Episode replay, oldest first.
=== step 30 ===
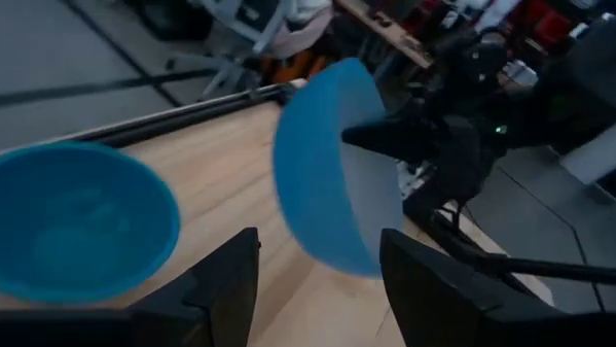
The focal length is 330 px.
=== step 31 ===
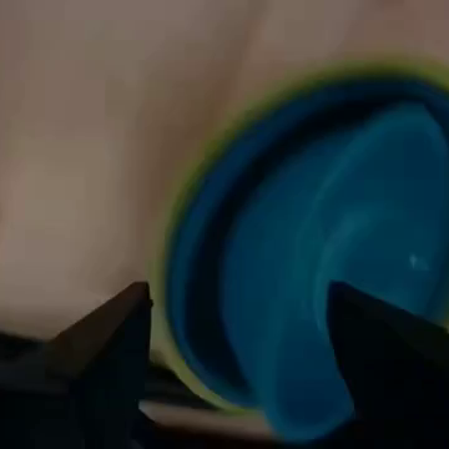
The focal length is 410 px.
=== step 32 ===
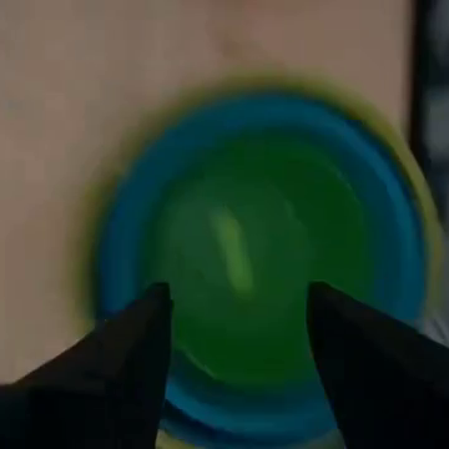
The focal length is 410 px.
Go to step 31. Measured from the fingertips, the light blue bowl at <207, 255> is 66 mm away.
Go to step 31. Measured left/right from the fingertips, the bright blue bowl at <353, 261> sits 58 mm to the right.
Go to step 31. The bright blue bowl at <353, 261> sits 191 mm from the camera.
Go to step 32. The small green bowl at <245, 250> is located 89 mm from the end effector's fingertips.
